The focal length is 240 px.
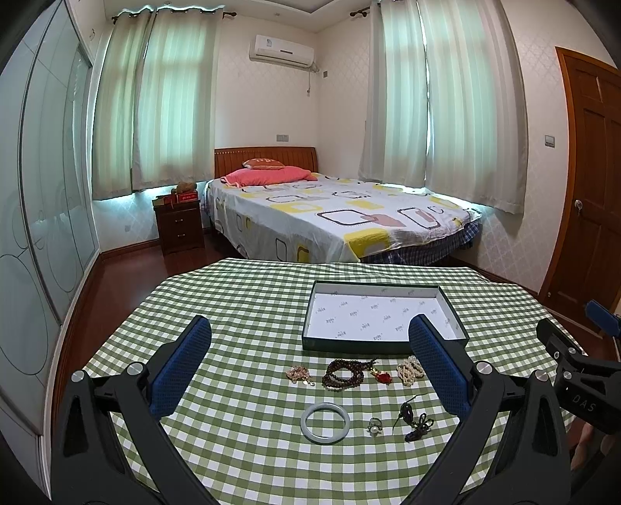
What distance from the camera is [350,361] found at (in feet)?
1.25

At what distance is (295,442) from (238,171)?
2.42 meters

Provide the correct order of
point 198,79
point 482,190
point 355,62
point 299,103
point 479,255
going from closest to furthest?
point 482,190, point 479,255, point 198,79, point 355,62, point 299,103

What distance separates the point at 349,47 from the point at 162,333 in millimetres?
3208

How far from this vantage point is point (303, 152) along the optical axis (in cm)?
293.3

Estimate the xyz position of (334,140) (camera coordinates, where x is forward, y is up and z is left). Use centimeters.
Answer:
(273.8, 136.5, -29.1)

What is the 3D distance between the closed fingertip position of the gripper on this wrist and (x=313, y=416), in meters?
0.25

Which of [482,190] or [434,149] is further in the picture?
[434,149]

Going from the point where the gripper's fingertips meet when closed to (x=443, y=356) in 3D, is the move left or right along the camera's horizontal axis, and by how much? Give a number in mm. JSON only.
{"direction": "right", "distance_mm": 52}

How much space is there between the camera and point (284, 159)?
2.80 metres

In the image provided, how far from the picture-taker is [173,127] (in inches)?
74.51

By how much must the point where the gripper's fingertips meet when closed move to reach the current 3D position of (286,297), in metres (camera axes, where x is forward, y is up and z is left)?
(0.450, -0.080, 0.060)

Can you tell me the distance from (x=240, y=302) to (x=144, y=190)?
2.14 m

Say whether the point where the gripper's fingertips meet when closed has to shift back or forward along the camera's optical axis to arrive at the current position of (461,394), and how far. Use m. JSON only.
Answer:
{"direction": "back", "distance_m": 0.071}

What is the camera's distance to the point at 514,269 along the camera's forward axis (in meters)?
1.35

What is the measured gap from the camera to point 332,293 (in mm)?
593

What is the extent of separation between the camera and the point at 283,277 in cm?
67.2

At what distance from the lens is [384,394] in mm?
316

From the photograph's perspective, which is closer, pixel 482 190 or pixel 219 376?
pixel 219 376

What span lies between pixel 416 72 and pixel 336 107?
3.960 ft

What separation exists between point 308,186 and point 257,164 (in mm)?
652

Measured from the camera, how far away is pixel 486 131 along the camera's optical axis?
4.118 ft

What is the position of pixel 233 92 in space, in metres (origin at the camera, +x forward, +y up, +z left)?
(2.179, 1.795, 0.874)

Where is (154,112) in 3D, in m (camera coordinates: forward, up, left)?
(1.654, 1.336, 1.515)

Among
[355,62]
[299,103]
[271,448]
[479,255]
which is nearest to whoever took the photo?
[271,448]

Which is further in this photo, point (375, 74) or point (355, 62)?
point (355, 62)

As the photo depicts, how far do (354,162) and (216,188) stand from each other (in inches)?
60.34
